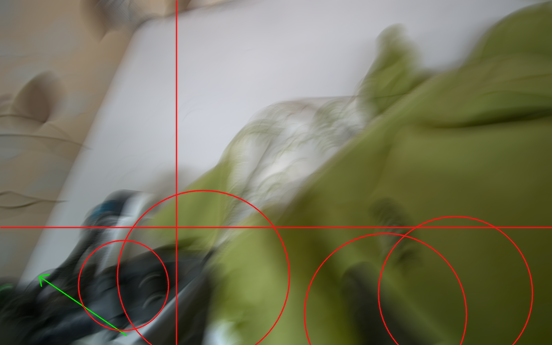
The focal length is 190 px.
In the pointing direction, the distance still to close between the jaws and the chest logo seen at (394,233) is 4.8 cm.
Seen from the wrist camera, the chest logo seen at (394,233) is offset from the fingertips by 8.6 cm to the right.
